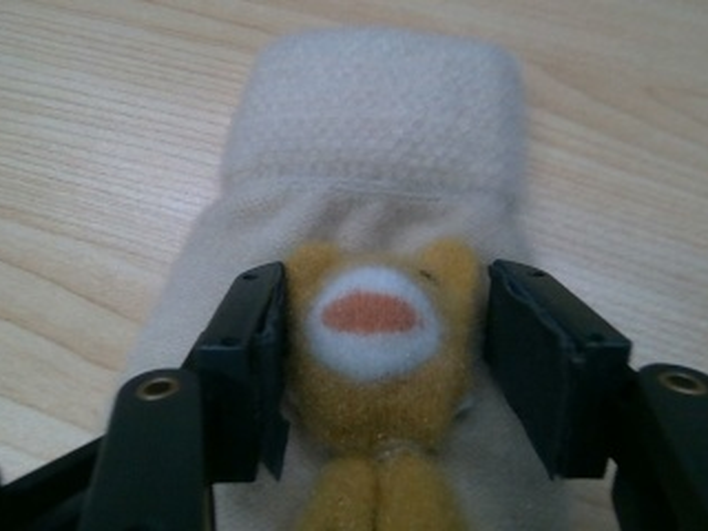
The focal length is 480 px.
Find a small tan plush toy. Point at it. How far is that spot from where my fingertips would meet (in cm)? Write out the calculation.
Where the fingertips would meet: at (384, 293), depth ≈ 11.2 cm
Small tan plush toy: at (383, 313), depth ≈ 8.0 cm
Ahead = object depth - fingertip depth = 8.0 - 11.2 = -3.2 cm
Right of the fingertips ≈ -0.3 cm
Down from the fingertips ≈ 0.1 cm
Distance = √(ahead² + right² + down²) = √((-3.2)² + (-0.3)² + 0.1²) = 3.2 cm
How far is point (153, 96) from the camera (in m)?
0.146
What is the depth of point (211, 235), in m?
0.116
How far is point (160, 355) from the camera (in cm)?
10.4
